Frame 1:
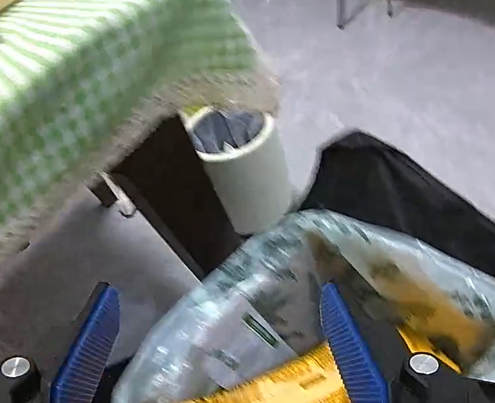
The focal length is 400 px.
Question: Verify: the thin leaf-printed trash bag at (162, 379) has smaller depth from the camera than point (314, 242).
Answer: Yes

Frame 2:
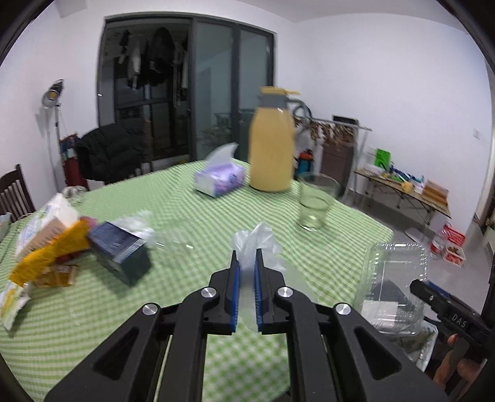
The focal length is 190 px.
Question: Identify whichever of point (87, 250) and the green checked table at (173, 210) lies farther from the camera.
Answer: The green checked table at (173, 210)

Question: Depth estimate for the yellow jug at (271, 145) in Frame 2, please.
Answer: About 50.1 centimeters

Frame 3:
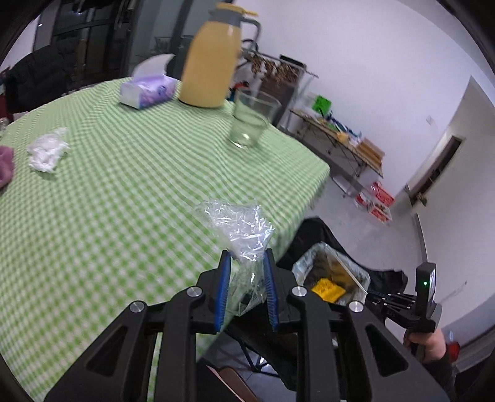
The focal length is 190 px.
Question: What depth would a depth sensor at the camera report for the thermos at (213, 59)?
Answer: About 35.1 centimeters

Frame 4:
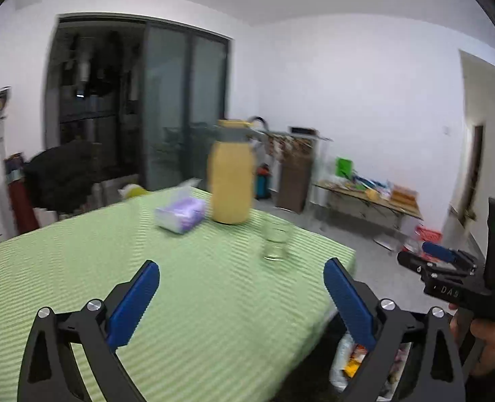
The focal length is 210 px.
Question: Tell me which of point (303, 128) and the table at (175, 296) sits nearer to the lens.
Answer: The table at (175, 296)

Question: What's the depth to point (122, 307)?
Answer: About 6.6 centimeters

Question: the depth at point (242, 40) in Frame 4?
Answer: About 238.3 centimeters

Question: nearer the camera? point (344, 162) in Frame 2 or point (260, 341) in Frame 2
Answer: Point (260, 341) in Frame 2

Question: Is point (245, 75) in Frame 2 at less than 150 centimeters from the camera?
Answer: No

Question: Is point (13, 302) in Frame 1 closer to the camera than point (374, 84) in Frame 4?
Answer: Yes

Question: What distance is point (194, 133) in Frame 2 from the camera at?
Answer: About 205.5 centimeters

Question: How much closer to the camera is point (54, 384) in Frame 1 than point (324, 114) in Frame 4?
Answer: 213.7 centimeters

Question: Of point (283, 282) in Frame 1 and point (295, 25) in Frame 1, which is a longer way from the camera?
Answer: Point (295, 25) in Frame 1

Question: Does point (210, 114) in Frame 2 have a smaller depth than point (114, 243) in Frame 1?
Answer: No

